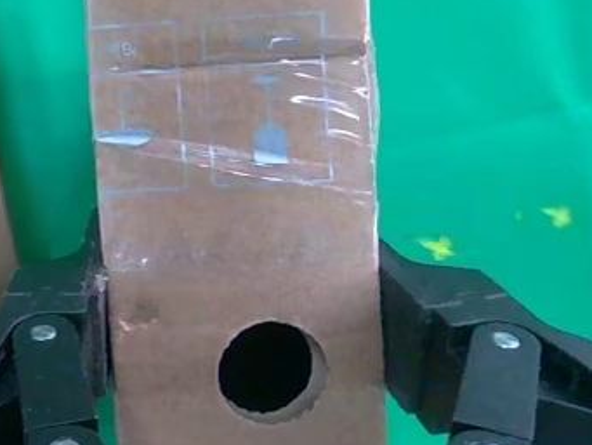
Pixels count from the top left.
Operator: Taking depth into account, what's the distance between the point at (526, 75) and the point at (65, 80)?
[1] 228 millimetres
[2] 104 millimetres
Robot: 1
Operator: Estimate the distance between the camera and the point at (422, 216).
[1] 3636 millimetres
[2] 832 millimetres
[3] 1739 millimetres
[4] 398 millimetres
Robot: 4
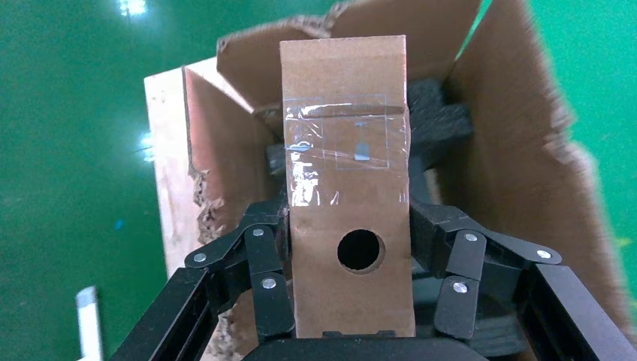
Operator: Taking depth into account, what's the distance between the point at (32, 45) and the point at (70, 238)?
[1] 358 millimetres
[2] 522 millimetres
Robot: 1
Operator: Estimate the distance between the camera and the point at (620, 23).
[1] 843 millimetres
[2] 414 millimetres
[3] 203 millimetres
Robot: 2
